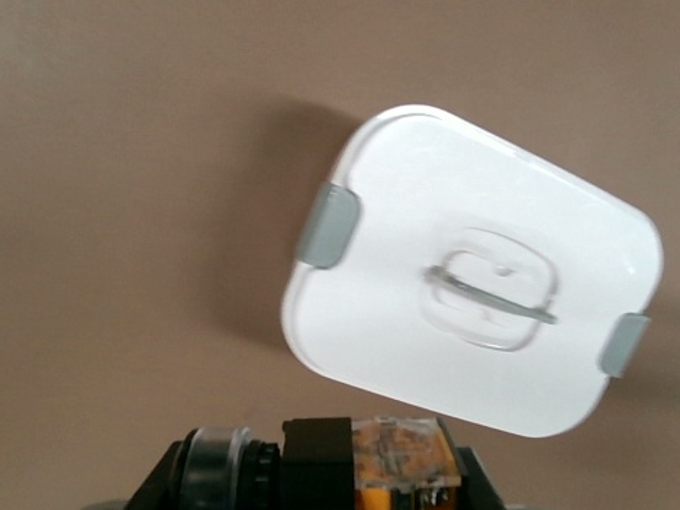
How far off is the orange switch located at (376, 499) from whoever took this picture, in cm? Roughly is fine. Around 12cm.
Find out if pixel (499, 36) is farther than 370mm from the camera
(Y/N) Y.
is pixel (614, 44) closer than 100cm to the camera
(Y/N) Y.
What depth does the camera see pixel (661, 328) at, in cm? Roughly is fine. It's roughly 72cm from the lens.
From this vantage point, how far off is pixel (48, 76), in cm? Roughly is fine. Estimated at 52cm.
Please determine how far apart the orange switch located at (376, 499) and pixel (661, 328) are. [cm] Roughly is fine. Close to 74cm.
